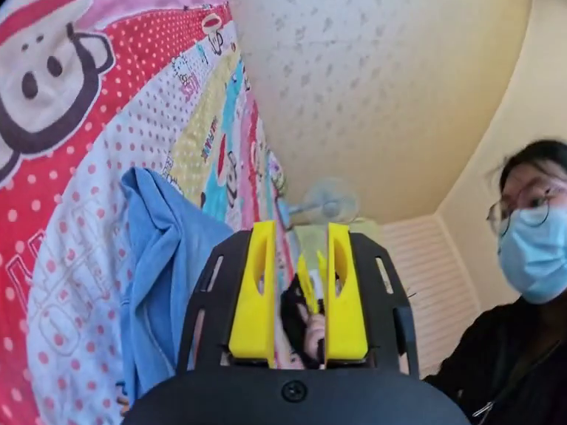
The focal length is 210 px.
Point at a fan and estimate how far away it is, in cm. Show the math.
Position in the image: (329, 200)
Edges: (323, 179), (323, 224)
Apparent size = 224 - 179 = 45 px
Real size ~ 33.6 cm
Depth = focal length * real size / apparent size = 210 * 33.6 / 45 = 156.8 cm
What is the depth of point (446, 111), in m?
1.384
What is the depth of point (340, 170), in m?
1.886
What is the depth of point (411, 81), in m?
1.165
